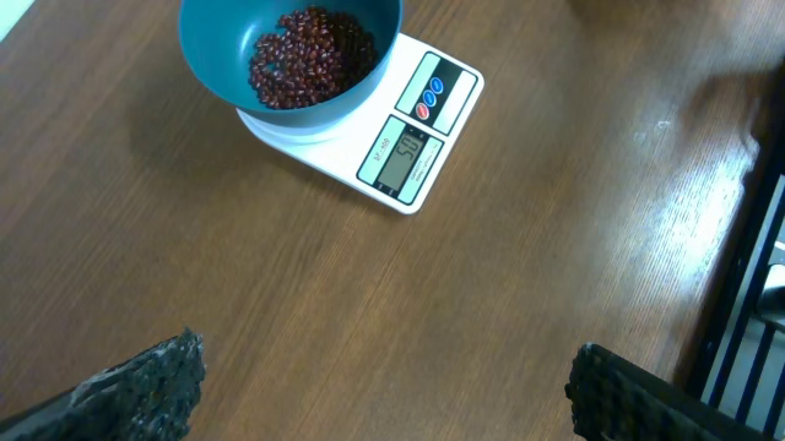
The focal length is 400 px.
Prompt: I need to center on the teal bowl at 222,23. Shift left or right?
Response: left

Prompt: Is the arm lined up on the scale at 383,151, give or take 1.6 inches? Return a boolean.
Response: true

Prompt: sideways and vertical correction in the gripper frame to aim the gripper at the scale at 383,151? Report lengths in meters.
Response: left: 0.009 meters; down: 0.028 meters

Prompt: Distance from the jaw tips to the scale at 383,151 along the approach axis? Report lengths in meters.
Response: ~0.275 meters

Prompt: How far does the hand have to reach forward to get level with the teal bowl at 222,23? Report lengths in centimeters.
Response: ~29.9 centimeters

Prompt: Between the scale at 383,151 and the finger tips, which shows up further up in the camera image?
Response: the scale at 383,151

